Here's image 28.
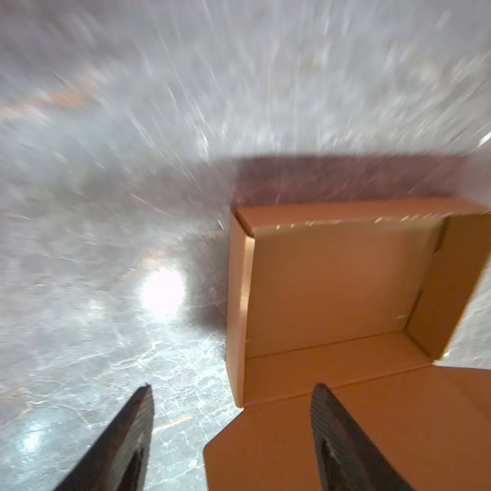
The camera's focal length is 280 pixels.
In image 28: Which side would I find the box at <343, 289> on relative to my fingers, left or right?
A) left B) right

B) right

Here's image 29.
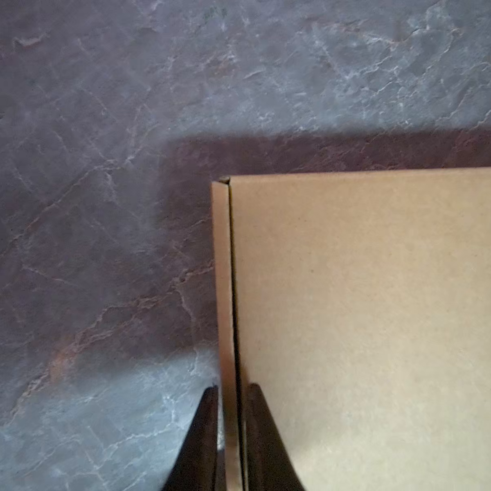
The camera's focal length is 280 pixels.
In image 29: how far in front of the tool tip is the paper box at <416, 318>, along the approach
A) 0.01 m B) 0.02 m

B) 0.02 m

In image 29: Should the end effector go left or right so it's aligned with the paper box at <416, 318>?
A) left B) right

B) right

